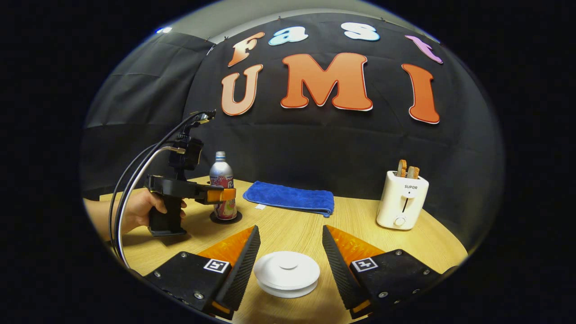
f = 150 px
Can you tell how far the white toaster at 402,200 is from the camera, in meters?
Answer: 0.270 m
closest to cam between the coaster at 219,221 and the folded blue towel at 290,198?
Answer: the coaster
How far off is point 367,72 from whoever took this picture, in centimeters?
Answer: 38.9 cm
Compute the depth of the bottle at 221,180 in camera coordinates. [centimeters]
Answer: 31.3 cm
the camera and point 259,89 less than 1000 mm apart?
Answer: yes
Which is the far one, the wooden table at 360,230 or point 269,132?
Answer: point 269,132
